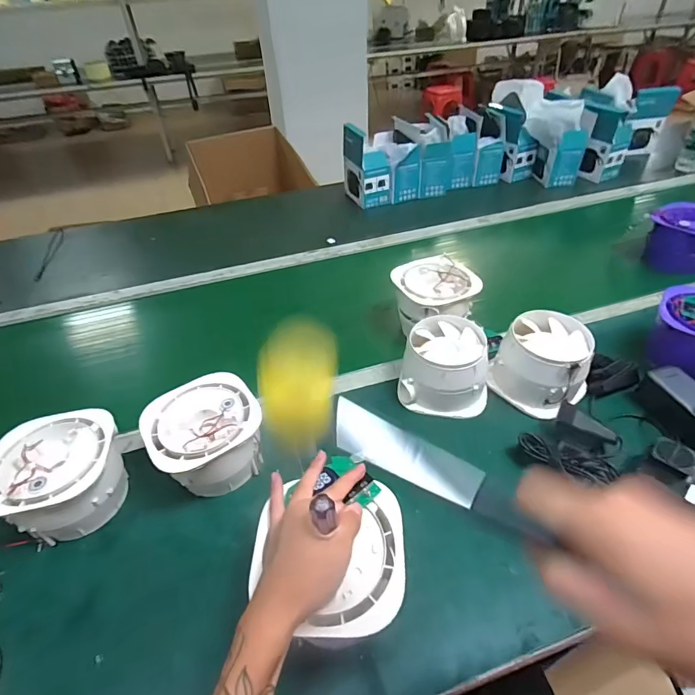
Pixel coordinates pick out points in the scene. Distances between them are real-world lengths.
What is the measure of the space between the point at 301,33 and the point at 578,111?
1.402 m

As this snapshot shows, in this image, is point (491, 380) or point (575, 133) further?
point (575, 133)

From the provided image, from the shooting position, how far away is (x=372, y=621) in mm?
344

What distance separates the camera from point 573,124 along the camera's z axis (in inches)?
43.46

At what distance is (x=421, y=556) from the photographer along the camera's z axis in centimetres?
48.5

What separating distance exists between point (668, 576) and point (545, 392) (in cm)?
45.7

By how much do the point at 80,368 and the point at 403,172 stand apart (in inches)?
43.65

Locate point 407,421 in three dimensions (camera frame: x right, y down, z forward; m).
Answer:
(0.091, 0.113, 0.635)

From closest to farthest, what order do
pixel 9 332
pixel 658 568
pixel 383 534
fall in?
pixel 658 568 < pixel 383 534 < pixel 9 332

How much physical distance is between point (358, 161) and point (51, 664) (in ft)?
3.610

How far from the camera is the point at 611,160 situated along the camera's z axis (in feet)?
3.860

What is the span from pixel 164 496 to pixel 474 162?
3.685ft

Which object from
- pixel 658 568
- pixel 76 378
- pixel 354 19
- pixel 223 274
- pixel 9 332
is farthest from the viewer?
pixel 354 19

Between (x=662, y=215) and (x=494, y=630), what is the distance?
34.83 inches

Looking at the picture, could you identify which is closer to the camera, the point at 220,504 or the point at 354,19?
the point at 220,504

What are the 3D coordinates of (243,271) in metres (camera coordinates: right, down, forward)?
(-0.241, -0.177, 0.968)

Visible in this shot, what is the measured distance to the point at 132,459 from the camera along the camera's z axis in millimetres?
576

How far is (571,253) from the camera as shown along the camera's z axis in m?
1.399

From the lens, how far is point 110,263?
44.72 inches

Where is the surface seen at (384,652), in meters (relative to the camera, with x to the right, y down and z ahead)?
(0.037, 0.303, 0.415)

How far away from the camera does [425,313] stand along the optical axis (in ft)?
2.314

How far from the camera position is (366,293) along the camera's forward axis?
52.01 inches

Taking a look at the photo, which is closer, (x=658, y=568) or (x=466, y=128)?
(x=658, y=568)
